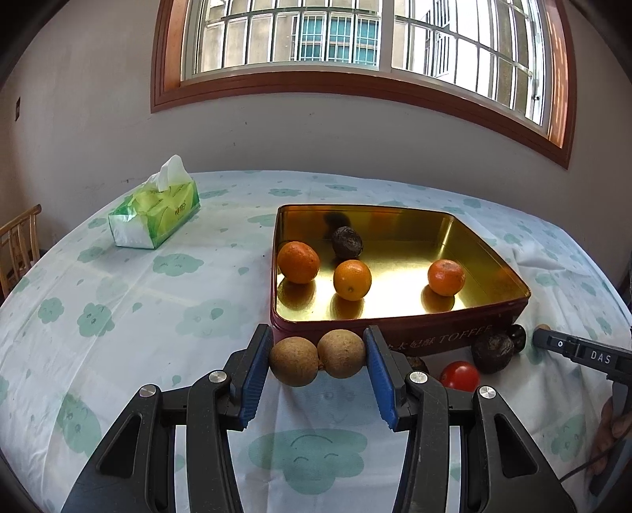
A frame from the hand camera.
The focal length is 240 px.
Query: Please report the distance between the lens and the spot at pixel 404,145.
Result: 23.8 inches
Query: Please identify which of the spot at pixel 394,309 and the wrinkled dark fruit at 347,243 is nearest the camera.
Result: The spot at pixel 394,309
Query: Of the smooth red tomato at 459,375 and the spot at pixel 260,243, which one is farther from the camera?
Result: The spot at pixel 260,243
Query: Which sits in front relative to the camera, the spot at pixel 402,272 or the spot at pixel 336,450?
Result: The spot at pixel 336,450
Query: please estimate depth for the spot at pixel 461,279
Result: 8.6 inches
Query: I want to know how far the spot at pixel 170,236 is from the camera.
Result: 11.9 inches
Query: How far are the smooth red tomato at 459,375 and the spot at pixel 260,243 from each other?
Result: 10.1 inches
